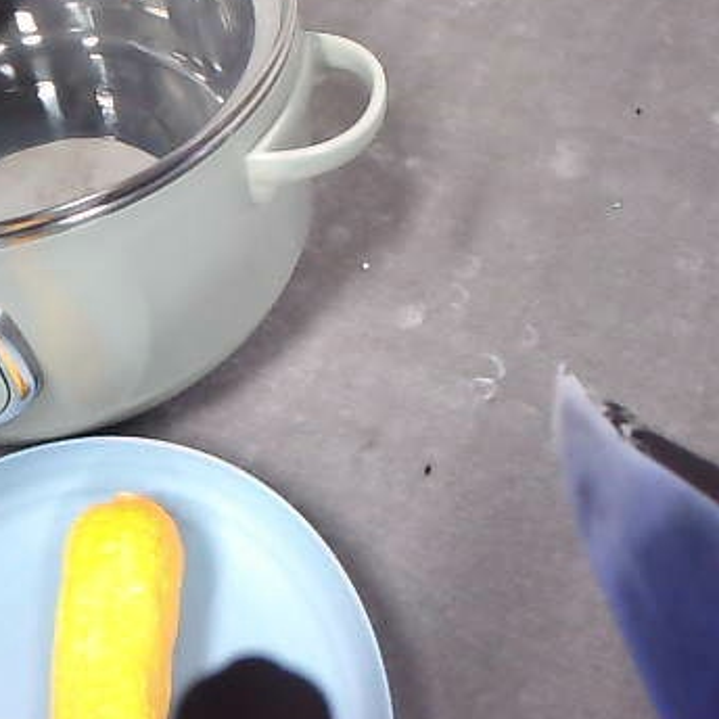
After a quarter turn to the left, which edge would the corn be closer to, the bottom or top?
Bottom.
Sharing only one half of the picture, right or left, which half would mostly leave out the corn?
Right.
